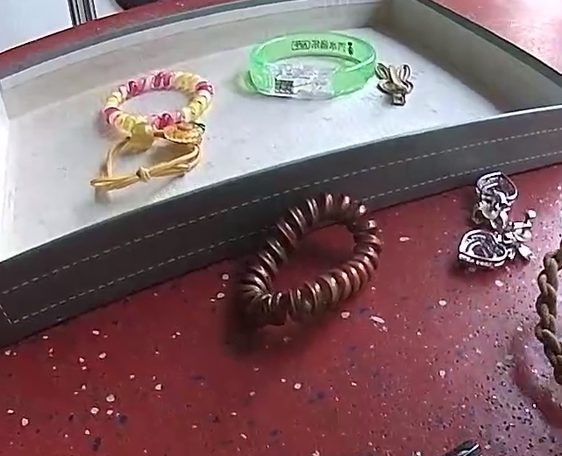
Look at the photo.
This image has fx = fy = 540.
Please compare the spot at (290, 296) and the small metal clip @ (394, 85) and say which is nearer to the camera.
the spot at (290, 296)
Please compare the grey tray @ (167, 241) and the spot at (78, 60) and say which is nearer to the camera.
the grey tray @ (167, 241)
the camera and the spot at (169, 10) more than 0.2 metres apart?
yep
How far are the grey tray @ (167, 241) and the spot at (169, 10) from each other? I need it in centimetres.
~34.6 centimetres
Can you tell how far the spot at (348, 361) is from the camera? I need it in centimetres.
~15.7 centimetres
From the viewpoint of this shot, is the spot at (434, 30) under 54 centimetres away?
yep
